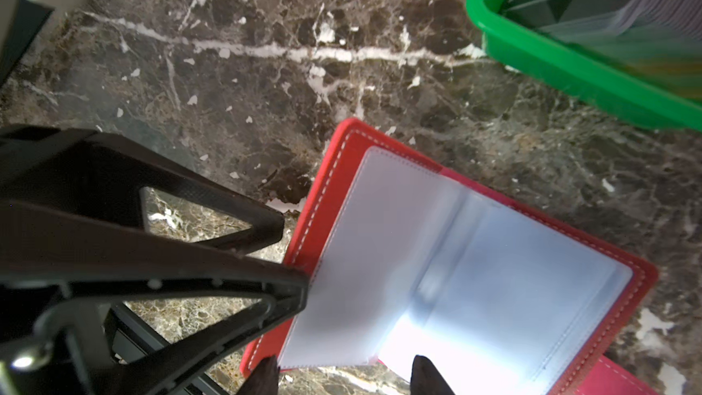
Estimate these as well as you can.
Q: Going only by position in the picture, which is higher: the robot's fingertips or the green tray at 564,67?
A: The green tray at 564,67.
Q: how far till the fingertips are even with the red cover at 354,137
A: About 2.5 cm.
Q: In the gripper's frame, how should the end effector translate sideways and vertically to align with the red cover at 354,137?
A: Right: 0.5 cm, then up: 7.0 cm.
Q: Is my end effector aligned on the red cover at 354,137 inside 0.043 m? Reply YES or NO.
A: NO.
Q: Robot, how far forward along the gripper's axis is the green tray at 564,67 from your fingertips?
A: About 3.5 cm.
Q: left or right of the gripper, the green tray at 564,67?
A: Right.
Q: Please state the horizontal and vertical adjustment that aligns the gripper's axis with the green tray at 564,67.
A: Right: 7.2 cm, then up: 8.9 cm.
